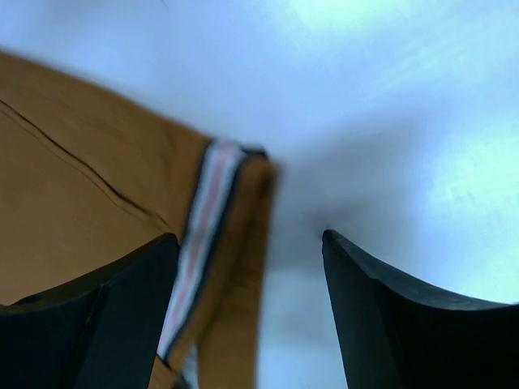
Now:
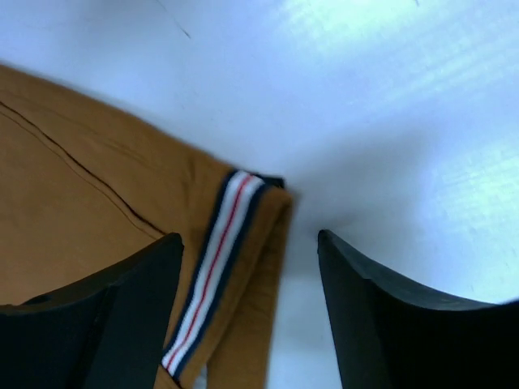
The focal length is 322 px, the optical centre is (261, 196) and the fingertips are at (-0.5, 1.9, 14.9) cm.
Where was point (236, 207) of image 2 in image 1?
[218, 180]
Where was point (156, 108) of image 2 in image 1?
[132, 81]
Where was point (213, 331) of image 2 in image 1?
[201, 311]
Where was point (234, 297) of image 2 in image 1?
[221, 274]
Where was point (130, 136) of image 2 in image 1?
[108, 112]
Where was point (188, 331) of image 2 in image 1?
[176, 310]
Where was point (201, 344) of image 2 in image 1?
[190, 325]
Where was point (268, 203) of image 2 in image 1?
[251, 175]
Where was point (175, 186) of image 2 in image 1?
[156, 162]
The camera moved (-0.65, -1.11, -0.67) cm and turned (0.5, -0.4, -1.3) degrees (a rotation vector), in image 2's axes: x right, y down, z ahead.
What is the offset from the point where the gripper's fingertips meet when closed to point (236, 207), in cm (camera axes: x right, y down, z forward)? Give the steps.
In image 1: (218, 180)
Lens distortion: small
Without the rotation = (218, 180) rotated by (-0.5, 0.4, 1.3) degrees = (221, 182)
Disparity in y = 182 − 207 = -25 px
Pixels from centre = 182 − 196 = -14 px
Depth = (focal length × move down − pixels from centre × move ahead) ÷ disparity = (322 × (-1.11) − (-14) × (-0.67)) ÷ (-25) = (-357.42 − 9.38) ÷ (-25) = -366.8 ÷ (-25) = 14.7 cm
Right of the camera = (x − centre x) × depth ÷ focal length = (236 − 261) × 14.7 ÷ 322 = -1.1 cm
Down from the camera = (y − centre y) × depth ÷ focal length = (207 − 196) × 14.7 ÷ 322 = 0.5 cm
Offset = (right, down, depth) − fingertips = (-1.1, 0.5, 14.7) − (-0.5, 1.9, 14.9) = (-0.6, -1.4, -0.2) cm
Between the fingers? maybe
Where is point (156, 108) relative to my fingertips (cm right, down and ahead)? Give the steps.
In image 1: (132, 81)
Lens distortion: small
Without the rotation = (132, 81) rotated by (-0.5, 0.4, 1.3) degrees = (138, 82)
Disparity in y = 82 − 108 = -26 px
Pixels from centre = 82 − 196 = -114 px
Depth = (focal length × move down − pixels from centre × move ahead) ÷ disparity = (322 × (-1.11) − (-114) × (-0.67)) ÷ (-26) = (-357.42 − 76.38) ÷ (-26) = -433.8 ÷ (-26) = 16.7 cm
Right of the camera = (x − centre x) × depth ÷ focal length = (156 − 261) × 16.7 ÷ 322 = -5.4 cm
Down from the camera = (y − centre y) × depth ÷ focal length = (108 − 196) × 16.7 ÷ 322 = -4.6 cm
Offset = (right, down, depth) − fingertips = (-5.4, -4.6, 16.7) − (-0.5, 1.9, 14.9) = (-4.9, -6.5, 1.8) cm
Between the fingers? no
